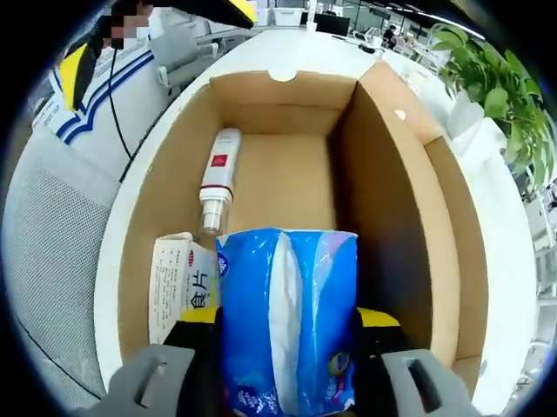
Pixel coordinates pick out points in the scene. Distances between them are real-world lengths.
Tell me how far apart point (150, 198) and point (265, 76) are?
14.9 cm

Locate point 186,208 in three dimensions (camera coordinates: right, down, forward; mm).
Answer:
(-84, -13, 137)

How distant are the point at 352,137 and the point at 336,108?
44 millimetres

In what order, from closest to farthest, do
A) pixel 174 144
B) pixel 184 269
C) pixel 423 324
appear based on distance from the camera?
pixel 423 324
pixel 184 269
pixel 174 144

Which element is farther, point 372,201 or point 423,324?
point 372,201

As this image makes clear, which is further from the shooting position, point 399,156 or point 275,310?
point 399,156

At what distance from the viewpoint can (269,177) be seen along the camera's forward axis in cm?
18.4

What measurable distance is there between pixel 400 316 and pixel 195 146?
0.653ft

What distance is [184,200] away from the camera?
132 mm

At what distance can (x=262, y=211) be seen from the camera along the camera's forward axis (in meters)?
0.170

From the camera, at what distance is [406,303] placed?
7.8 cm

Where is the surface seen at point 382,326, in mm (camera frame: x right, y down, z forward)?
(49, 54, 76)

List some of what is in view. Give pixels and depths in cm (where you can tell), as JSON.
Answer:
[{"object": "red label", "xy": [219, 161], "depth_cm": 15.8}, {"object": "blue plastic tissue pack", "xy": [287, 304]}]

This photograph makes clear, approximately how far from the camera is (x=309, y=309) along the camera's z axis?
0.242 ft

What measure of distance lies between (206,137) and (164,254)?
122mm

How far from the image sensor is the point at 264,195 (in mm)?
176

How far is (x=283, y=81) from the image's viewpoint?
5.51 inches

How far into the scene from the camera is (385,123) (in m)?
0.105
